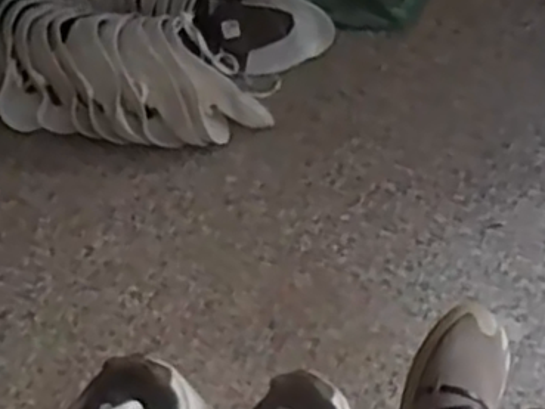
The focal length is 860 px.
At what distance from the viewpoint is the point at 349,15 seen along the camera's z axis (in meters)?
1.417

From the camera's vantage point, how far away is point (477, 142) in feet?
3.915

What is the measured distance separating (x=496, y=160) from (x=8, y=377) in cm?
68.0

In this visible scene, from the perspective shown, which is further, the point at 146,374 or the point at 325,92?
the point at 325,92

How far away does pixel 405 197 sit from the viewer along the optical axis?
114.0 cm

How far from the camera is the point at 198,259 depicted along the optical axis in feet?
3.646

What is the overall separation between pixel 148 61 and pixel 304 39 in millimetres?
263

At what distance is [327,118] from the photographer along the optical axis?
1.274 metres

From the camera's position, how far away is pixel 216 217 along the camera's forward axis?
1159 millimetres

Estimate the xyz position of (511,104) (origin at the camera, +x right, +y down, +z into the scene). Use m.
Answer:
(0.351, -0.147, 1.241)

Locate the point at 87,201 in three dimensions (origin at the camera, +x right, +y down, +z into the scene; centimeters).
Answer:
(-25.2, -0.4, 120.5)

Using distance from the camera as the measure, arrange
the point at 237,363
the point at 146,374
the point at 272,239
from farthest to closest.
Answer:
the point at 272,239
the point at 237,363
the point at 146,374

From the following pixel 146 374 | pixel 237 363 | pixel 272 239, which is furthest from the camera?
pixel 272 239

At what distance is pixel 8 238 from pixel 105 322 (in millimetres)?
214

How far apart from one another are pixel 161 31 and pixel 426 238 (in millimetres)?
476

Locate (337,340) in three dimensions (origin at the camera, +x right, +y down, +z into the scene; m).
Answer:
(0.075, 0.157, 0.994)

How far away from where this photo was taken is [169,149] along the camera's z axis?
1.266 meters

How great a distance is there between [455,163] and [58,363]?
57.4 cm

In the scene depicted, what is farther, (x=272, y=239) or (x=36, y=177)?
(x=36, y=177)

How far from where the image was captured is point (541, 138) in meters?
1.187

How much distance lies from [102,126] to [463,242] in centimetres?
54.6

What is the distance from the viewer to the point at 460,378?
725mm
